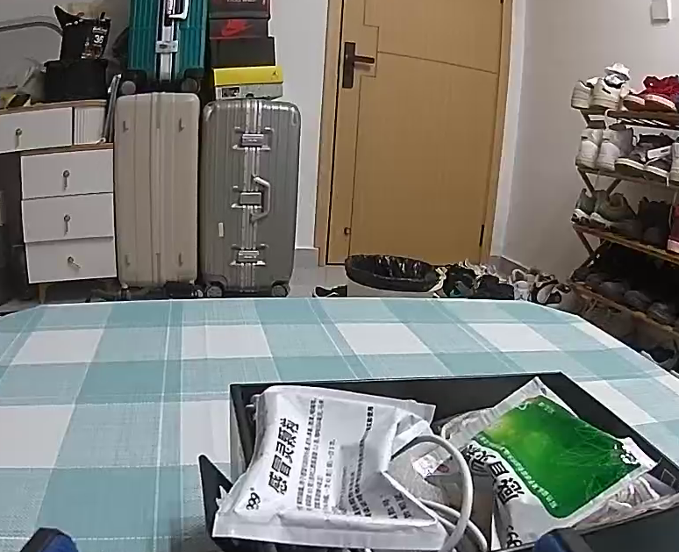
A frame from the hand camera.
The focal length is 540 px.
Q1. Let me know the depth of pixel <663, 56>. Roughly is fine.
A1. It's about 5 feet away.

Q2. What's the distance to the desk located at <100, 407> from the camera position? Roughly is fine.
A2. It's roughly 1 foot from the lens.

